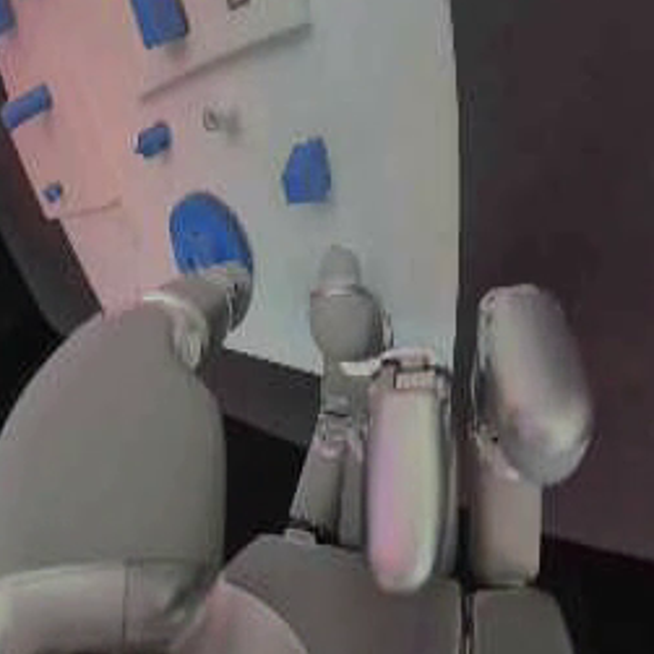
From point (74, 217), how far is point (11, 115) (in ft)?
0.461

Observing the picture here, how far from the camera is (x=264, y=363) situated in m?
0.282

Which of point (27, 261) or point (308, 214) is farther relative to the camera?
point (27, 261)

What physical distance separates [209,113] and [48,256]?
0.428 metres

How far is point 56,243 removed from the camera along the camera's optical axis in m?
0.358

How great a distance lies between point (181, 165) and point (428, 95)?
14.7 centimetres

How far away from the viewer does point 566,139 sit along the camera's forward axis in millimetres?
107

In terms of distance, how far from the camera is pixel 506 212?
0.132m

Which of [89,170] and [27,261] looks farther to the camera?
[27,261]

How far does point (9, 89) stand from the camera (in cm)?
21.9

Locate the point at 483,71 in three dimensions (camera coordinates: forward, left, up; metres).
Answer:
(0.108, -0.057, 0.072)

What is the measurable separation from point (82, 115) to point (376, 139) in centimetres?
20.9

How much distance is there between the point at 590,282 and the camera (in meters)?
0.129

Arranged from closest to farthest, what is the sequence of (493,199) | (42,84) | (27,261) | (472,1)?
(472,1) → (493,199) → (42,84) → (27,261)

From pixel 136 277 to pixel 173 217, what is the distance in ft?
0.395

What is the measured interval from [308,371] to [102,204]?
19.7cm

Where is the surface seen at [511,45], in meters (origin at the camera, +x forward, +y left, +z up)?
(0.099, -0.065, 0.076)

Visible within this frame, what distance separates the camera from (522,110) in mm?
109

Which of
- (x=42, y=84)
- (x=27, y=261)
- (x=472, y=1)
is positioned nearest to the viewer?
(x=472, y=1)

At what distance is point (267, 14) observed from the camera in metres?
0.118

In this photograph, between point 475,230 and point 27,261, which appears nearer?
point 475,230

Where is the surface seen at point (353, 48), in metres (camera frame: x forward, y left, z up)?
(0.121, -0.012, 0.086)

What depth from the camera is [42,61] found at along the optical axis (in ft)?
0.595
